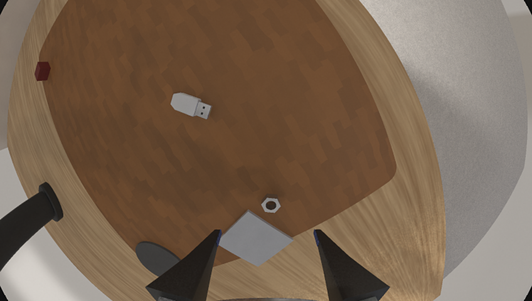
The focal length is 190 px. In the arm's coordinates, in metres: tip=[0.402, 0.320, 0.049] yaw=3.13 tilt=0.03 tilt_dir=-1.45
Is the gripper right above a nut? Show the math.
Nut: pixel (270, 207)
Spot straight below the gripper: (267, 203)
Gap right in the image ≈ 0.002 m
Gap up in the image ≈ -0.002 m
Image right, in the arm's axes = (cos(yaw), sin(yaw)) = (cos(3.13), sin(3.13)) = (-1.000, 0.012)
Image up, in the arm's axes = (-sin(yaw), cos(yaw)) = (-0.012, -1.000)
Move = gap right · image right + gap up · image up = 0.002 · (-1.000, 0.012) + (-0.002) · (-0.012, -1.000) = (-0.002, 0.002) m
Target = tip + move = (0.402, 0.320) + (-0.002, 0.002) = (0.400, 0.322) m
Distance to move = √((-0.002)² + 0.002²) = 0.003 m
Lined up (within 0.02 m)? 0.003 < 0.02, so yes
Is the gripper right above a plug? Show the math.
Plug: pixel (191, 105)
Spot straight below the gripper: (267, 203)
Gap right in the image ≈ -0.064 m
Gap up in the image ≈ 0.096 m
Image right, in the arm's axes = (cos(yaw), sin(yaw)) = (cos(3.13), sin(3.13)) = (-1.000, 0.012)
Image up, in the arm's axes = (-sin(yaw), cos(yaw)) = (-0.012, -1.000)
Move = gap right · image right + gap up · image up = -0.064 · (-1.000, 0.012) + 0.096 · (-0.012, -1.000) = (0.063, -0.097) m
Target = tip + move = (0.402, 0.320) + (0.063, -0.097) = (0.465, 0.223) m
Distance to move = √(0.063² + (-0.097)²) = 0.116 m
Lined up (within 0.02 m)? 0.116 ≥ 0.02, so no
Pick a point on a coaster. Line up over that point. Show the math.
Coaster: pixel (155, 257)
Spot straight below the gripper: (267, 203)
Gap right in the image ≈ -0.163 m
Gap up in the image ≈ -0.105 m
Image right, in the arm's axes = (cos(yaw), sin(yaw)) = (cos(3.13), sin(3.13)) = (-1.000, 0.012)
Image up, in the arm's axes = (-sin(yaw), cos(yaw)) = (-0.012, -1.000)
Move = gap right · image right + gap up · image up = -0.163 · (-1.000, 0.012) + (-0.105) · (-0.012, -1.000) = (0.164, 0.103) m
Target = tip + move = (0.402, 0.320) + (0.164, 0.103) = (0.566, 0.423) m
Distance to move = √(0.164² + 0.103²) = 0.194 m
Lined up to begin with (within 0.02 m)? 0.194 ≥ 0.02, so no
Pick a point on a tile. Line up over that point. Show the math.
Tile: pixel (254, 239)
Spot straight below the gripper: (267, 203)
Gap right in the image ≈ -0.015 m
Gap up in the image ≈ -0.045 m
Image right, in the arm's axes = (cos(yaw), sin(yaw)) = (cos(3.13), sin(3.13)) = (-1.000, 0.012)
Image up, in the arm's axes = (-sin(yaw), cos(yaw)) = (-0.012, -1.000)
Move = gap right · image right + gap up · image up = -0.015 · (-1.000, 0.012) + (-0.045) · (-0.012, -1.000) = (0.016, 0.045) m
Target = tip + move = (0.402, 0.320) + (0.016, 0.045) = (0.418, 0.365) m
Distance to move = √(0.016² + 0.045²) = 0.048 m
Lined up to begin with (within 0.02 m)? 0.048 ≥ 0.02, so no
